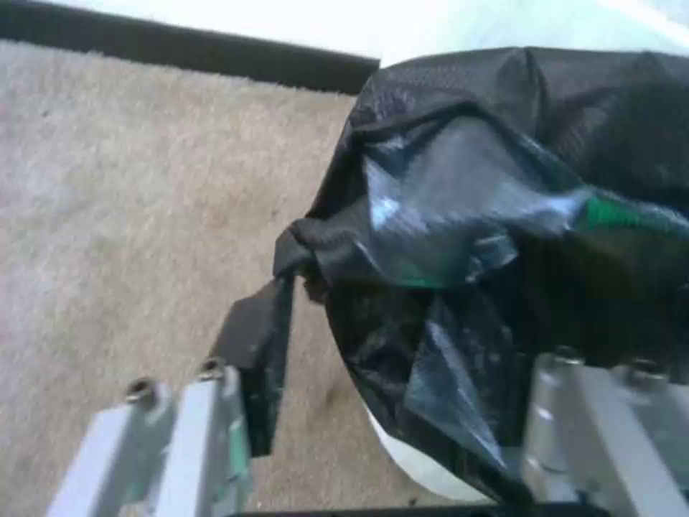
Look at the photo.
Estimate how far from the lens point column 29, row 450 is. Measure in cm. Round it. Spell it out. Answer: Thirty-two centimetres.
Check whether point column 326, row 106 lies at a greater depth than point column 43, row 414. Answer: Yes.
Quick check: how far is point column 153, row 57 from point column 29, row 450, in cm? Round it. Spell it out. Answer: Forty-two centimetres.
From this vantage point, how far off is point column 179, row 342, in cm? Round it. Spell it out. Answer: Thirty-eight centimetres.
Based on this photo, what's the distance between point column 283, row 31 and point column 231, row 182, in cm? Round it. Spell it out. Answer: Nineteen centimetres.
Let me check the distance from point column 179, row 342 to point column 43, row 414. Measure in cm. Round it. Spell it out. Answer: Thirteen centimetres.
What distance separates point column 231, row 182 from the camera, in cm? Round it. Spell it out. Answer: Forty-seven centimetres.
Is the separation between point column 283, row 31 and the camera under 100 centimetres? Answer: Yes.
